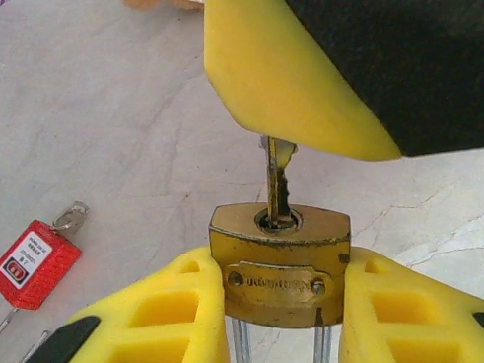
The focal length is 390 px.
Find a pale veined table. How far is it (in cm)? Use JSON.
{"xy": [91, 116], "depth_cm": 34.9}
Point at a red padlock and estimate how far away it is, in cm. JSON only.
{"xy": [34, 264], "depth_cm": 25.3}
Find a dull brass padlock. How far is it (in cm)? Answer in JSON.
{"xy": [279, 268], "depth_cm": 7.8}
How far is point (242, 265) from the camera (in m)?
0.08
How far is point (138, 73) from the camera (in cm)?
36.8
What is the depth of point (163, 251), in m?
0.26
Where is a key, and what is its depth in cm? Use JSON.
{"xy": [278, 180], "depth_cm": 8.3}
